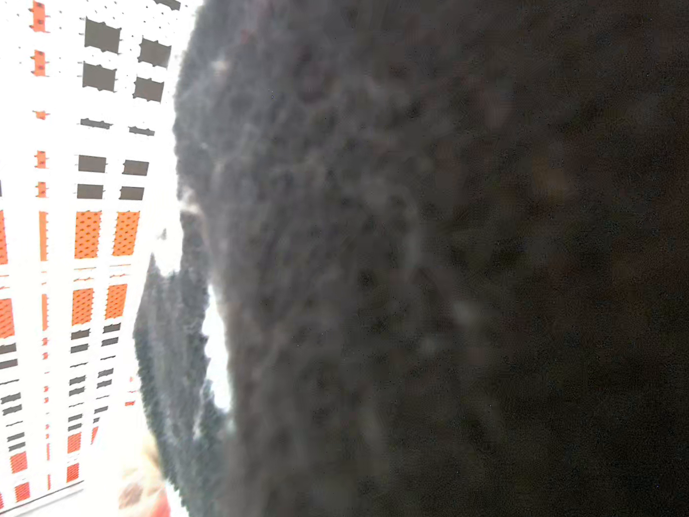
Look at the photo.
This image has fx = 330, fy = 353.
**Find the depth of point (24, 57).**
Approximately 24.3 centimetres

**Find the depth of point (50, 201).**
Approximately 32.2 centimetres

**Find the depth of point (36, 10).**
Approximately 22.9 centimetres

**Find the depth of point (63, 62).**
Approximately 25.4 centimetres

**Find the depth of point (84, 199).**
Approximately 33.6 centimetres

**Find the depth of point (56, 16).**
Approximately 23.4 centimetres

